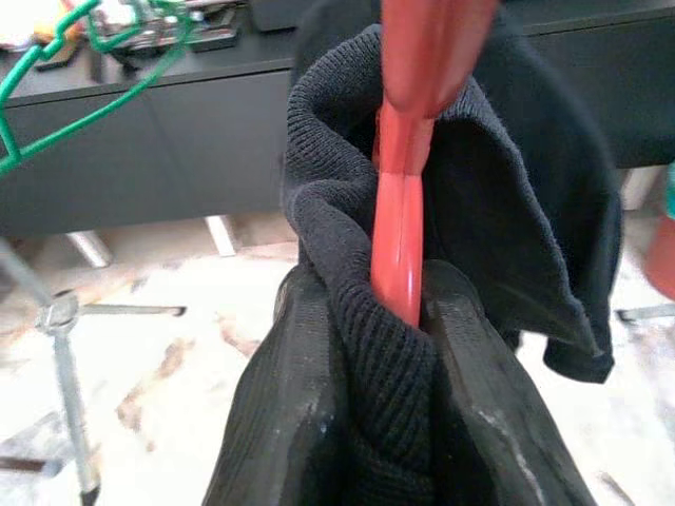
1. Where along the depth axis is the spot at pixel x=307, y=162, counting from the camera in centimetres? Roughly is fine. Spell it out.
Ten centimetres
2. From the camera, how far is the spot at pixel x=91, y=192 in centimetres? Roughly is fine. Spell it out.
Ninety centimetres
3. What is the distance between the camera and the spot at pixel x=418, y=147 in centimetres? Roughly is fine. Spell it out.
Seven centimetres
4. Measure the straight-line distance from the spot at pixel x=523, y=263 to the spot at pixel x=130, y=199. Report lengths in centimetres. Roughly is fine. Spell it out.
Ninety-seven centimetres
5. Distance from the spot at pixel x=307, y=162 to the spot at pixel x=599, y=467 in centimetres? Roughly is fine. Spell it out.
Eighty centimetres
6. As seen in the photo, which lies farther from the camera: the spot at pixel x=421, y=109 or the spot at pixel x=523, y=263?
The spot at pixel x=523, y=263
7. The spot at pixel x=599, y=467 is how far from the camera in centimetres? Roughly is fine. Spell it out.
Sixty-seven centimetres
